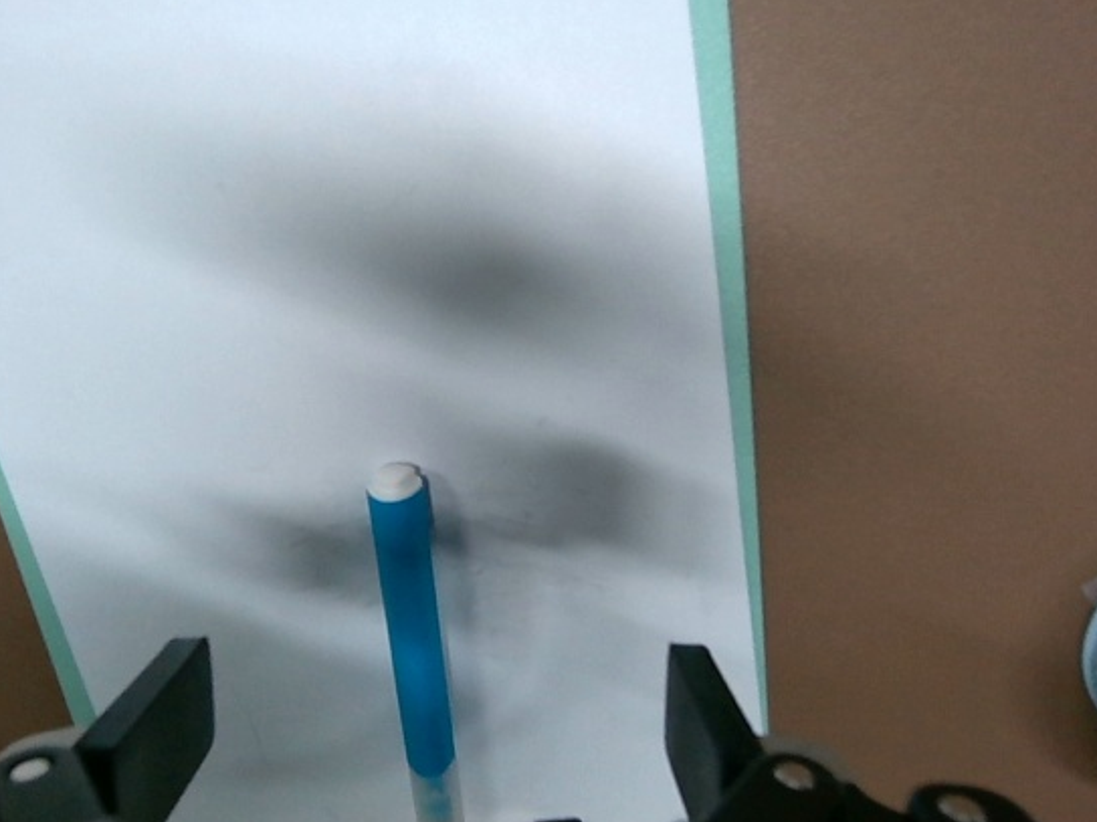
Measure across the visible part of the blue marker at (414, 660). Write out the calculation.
Physical span ≈ 1.5 cm
Edges: (393, 664), (443, 657)
Apparent span = sqrt((443 - 393)^2 + (664 - 657)^2) = 50 px
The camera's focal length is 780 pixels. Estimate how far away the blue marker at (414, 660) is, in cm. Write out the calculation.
Distance from the camera = focal length * physical span / apparent span = 780 * 1.5 / 50 = 23.4 cm
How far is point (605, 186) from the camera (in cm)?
20.1
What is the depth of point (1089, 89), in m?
0.194
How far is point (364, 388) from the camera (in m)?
0.218
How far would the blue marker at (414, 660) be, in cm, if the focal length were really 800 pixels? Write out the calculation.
Distance from the camera = focal length * physical span / apparent span = 800 * 1.5 / 50 = 24.0 cm
